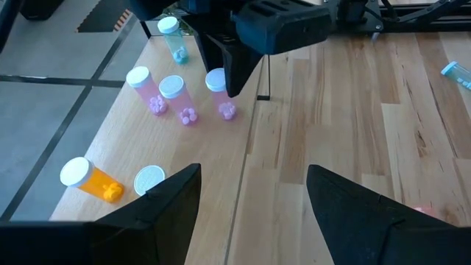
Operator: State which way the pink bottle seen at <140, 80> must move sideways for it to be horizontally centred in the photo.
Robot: right
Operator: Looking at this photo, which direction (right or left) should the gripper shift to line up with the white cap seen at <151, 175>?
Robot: left
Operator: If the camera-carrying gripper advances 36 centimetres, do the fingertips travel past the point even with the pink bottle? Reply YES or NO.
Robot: YES
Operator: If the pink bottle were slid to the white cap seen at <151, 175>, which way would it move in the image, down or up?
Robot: down
